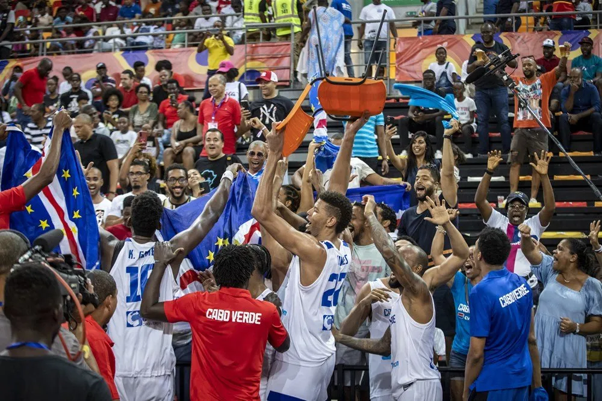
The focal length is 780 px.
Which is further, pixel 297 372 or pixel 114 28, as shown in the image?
pixel 114 28

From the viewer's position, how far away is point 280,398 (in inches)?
208

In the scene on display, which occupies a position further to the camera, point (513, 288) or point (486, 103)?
point (486, 103)

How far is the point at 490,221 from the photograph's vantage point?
28.3 ft

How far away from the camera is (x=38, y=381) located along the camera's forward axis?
293 centimetres

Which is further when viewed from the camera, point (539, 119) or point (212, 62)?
point (212, 62)

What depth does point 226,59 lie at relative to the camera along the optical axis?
1473cm

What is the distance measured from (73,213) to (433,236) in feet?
11.5

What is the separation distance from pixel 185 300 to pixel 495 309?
2152 mm

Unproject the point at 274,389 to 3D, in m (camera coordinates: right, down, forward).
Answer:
(-0.18, 1.29, 5.31)

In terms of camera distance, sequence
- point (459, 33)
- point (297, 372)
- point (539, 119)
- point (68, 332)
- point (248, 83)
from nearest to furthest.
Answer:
point (68, 332), point (297, 372), point (539, 119), point (248, 83), point (459, 33)

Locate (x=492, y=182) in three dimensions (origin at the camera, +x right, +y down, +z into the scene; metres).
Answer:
(2.91, -0.27, 11.85)

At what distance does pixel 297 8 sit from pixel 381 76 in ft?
6.65

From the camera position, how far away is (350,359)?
21.1 feet

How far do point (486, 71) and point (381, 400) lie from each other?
5.76 meters

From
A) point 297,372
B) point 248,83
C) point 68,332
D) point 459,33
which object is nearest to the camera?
point 68,332

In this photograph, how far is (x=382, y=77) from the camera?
14484 mm

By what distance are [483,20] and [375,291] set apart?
12478 mm

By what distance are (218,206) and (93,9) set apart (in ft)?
47.8

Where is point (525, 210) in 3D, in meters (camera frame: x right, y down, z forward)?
(2.41, 0.11, 8.37)

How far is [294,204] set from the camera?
7285 millimetres

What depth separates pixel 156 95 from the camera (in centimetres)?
1445

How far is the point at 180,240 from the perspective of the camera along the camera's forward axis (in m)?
5.54
